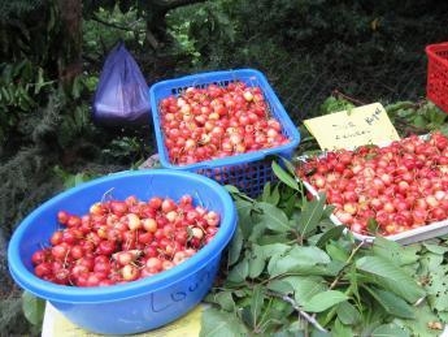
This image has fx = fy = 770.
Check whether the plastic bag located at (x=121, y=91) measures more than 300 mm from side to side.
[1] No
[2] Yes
[1]
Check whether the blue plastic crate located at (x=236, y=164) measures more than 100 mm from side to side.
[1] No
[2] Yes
[2]
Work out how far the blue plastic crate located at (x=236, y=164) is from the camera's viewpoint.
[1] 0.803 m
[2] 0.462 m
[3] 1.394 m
[3]
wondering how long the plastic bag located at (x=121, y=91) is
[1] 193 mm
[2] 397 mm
[1]
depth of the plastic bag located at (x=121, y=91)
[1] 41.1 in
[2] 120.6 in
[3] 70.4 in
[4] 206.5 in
[3]
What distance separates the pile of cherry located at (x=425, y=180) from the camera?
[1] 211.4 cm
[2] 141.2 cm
[2]
